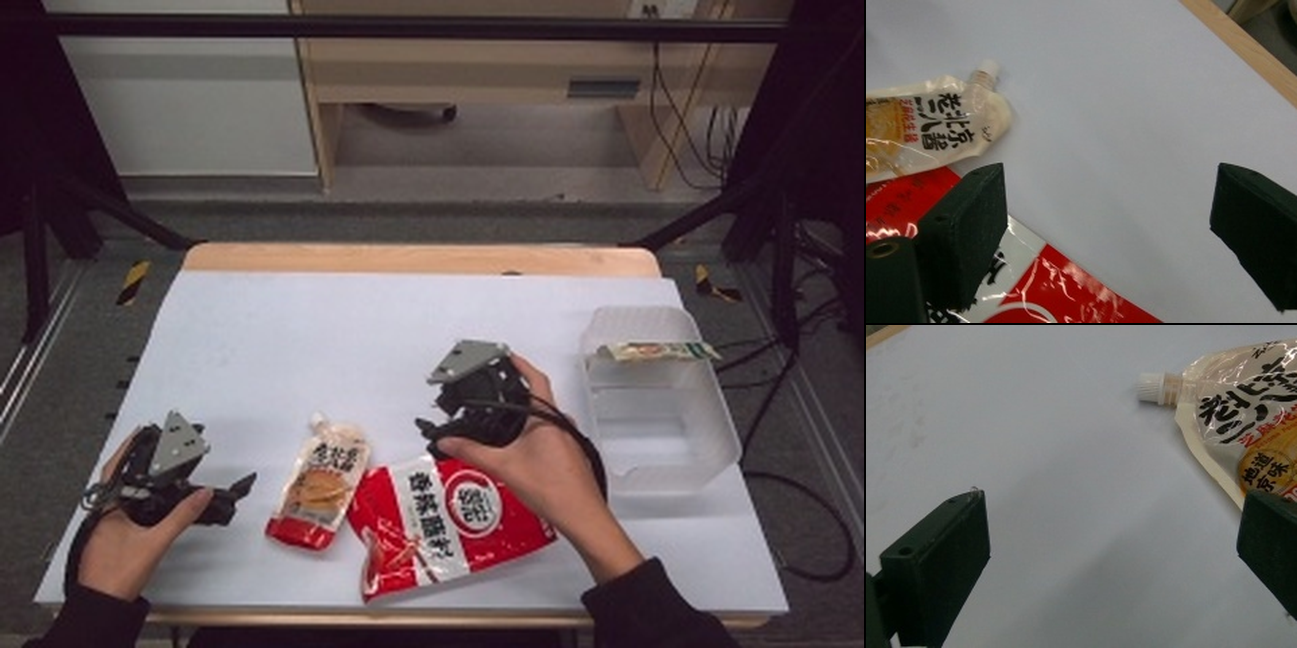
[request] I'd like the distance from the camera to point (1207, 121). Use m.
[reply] 0.293
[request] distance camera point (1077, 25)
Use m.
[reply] 0.319
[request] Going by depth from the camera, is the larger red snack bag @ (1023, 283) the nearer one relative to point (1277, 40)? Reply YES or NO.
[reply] YES.
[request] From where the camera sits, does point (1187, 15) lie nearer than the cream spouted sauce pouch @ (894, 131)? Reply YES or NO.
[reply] NO.
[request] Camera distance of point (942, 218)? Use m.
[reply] 0.068
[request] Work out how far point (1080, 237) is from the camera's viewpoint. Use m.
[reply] 0.214
